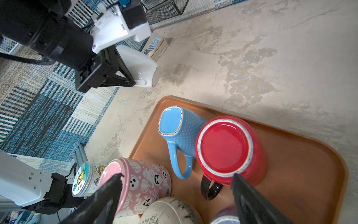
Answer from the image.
| forward distance from the jaw tips along the tool axis to the white mug at (139, 66) | 238 millimetres |
| Up/down (gripper camera) from the tool axis to the white mug at (139, 66) | Up |
| the white mug at (139, 66) offset from gripper (L/R) | Left by 81 millimetres |
